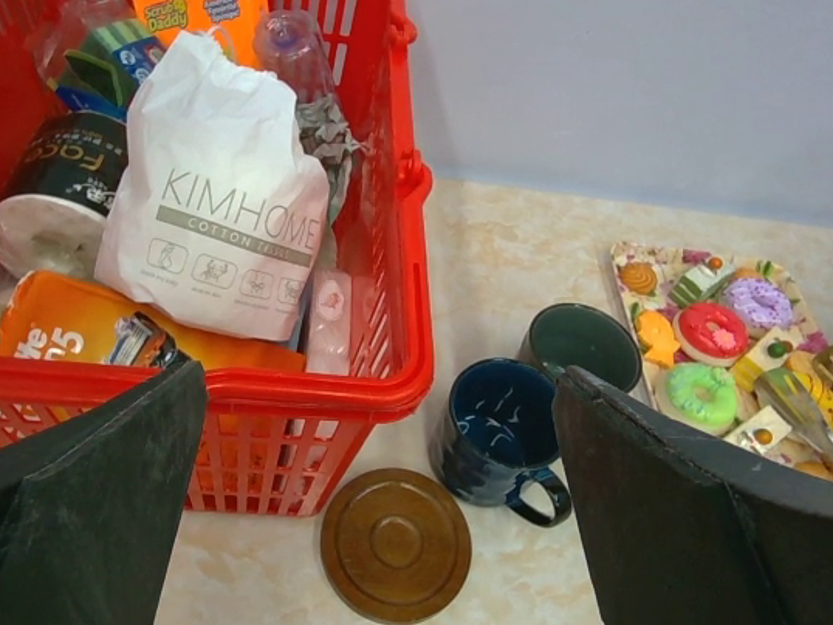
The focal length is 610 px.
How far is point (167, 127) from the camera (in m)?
0.34
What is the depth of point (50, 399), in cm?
22.8
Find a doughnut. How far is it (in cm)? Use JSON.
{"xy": [713, 334], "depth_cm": 56.7}
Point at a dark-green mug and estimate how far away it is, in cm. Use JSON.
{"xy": [569, 334], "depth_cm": 50.3}
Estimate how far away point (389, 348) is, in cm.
28.7
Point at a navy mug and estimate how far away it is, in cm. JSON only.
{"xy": [513, 427], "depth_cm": 49.4}
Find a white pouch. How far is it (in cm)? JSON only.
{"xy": [217, 217], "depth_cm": 33.7}
